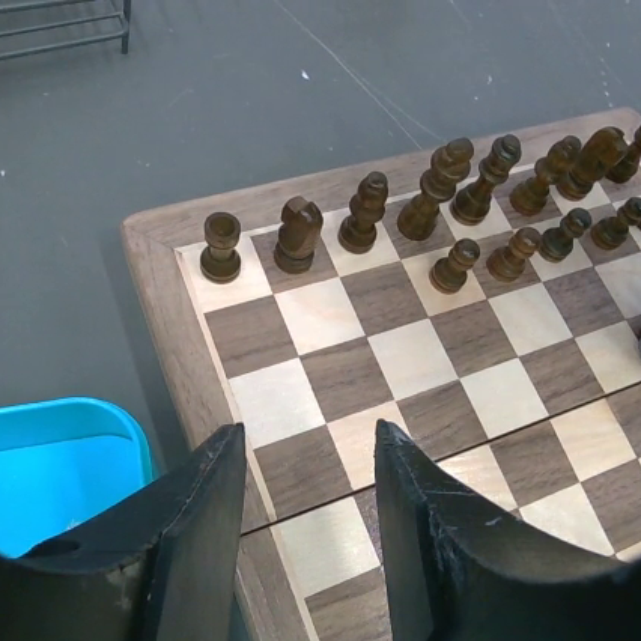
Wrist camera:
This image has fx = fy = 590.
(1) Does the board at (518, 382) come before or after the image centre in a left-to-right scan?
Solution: after
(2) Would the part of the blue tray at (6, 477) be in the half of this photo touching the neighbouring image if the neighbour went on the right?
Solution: no
